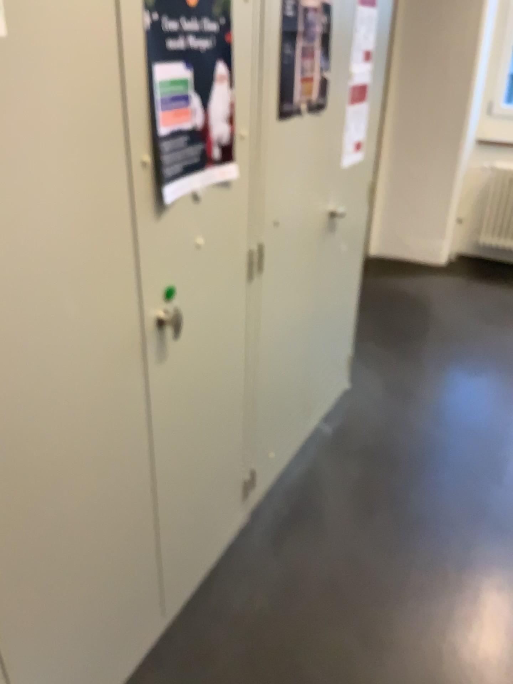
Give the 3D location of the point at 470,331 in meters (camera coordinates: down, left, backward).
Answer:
(-0.02, -1.27, -3.46)

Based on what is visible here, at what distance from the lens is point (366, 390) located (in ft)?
9.20

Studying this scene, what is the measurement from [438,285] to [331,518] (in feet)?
8.33

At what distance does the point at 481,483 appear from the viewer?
2244 mm

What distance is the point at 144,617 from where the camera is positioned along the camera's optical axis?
1.53m

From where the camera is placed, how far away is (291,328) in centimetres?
197

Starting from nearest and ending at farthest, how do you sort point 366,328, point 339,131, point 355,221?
point 339,131 < point 355,221 < point 366,328

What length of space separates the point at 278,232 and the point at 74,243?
33.0 inches

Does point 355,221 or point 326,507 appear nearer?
point 326,507

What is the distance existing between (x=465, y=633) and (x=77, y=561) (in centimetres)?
114

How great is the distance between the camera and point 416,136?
4109 mm

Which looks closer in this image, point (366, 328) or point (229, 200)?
point (229, 200)

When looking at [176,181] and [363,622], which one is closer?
[176,181]

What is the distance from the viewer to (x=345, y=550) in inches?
75.6

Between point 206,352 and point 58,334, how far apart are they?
1.73ft

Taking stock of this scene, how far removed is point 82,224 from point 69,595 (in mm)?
760

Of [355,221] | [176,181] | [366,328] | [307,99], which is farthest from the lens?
[366,328]

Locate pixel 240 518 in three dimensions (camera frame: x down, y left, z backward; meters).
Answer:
(0.63, 0.05, -1.99)

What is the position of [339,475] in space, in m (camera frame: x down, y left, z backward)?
(0.54, -0.32, -2.24)

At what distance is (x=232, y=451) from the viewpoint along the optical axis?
5.97 ft

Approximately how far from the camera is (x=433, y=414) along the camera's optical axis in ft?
8.71

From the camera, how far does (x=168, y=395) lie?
1421 millimetres

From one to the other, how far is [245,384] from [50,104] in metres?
1.07
